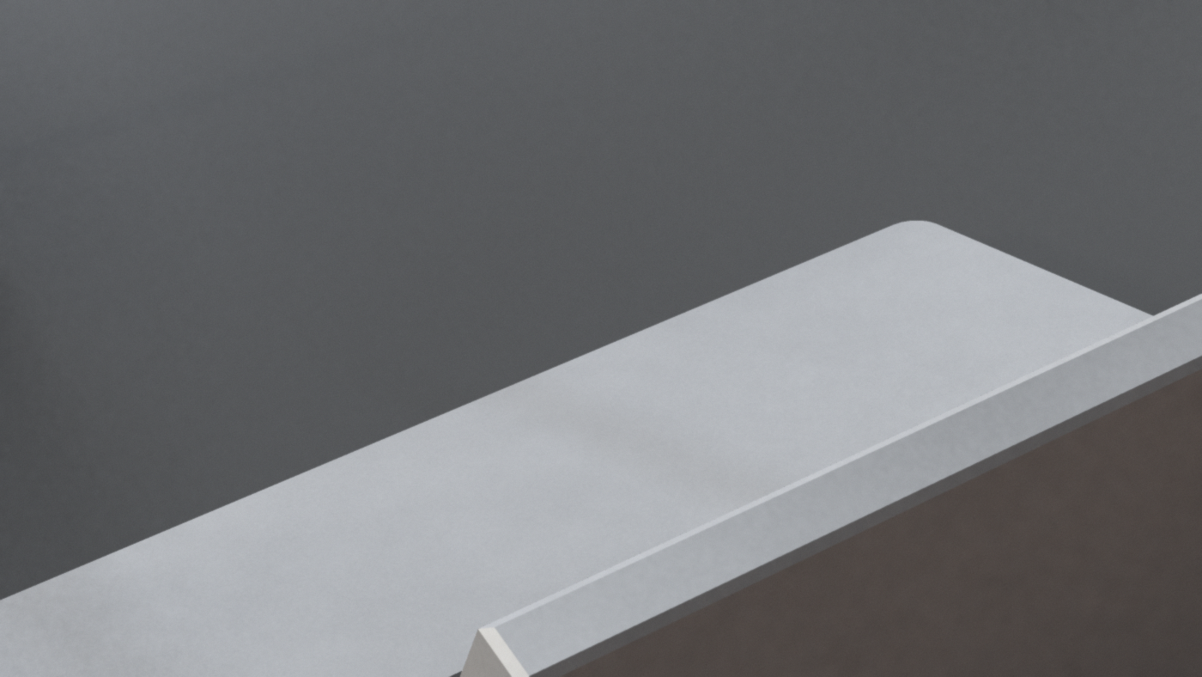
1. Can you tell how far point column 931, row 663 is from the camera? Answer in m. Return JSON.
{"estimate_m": 0.379}
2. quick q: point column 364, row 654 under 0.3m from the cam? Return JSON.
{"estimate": false}
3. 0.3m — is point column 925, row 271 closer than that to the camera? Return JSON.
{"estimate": false}
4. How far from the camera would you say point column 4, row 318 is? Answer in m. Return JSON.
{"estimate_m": 0.828}
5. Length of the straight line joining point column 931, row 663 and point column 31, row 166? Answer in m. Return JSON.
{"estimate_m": 0.578}
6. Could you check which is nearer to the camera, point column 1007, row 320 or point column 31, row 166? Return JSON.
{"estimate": "point column 1007, row 320"}
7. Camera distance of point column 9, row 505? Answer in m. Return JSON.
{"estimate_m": 0.739}
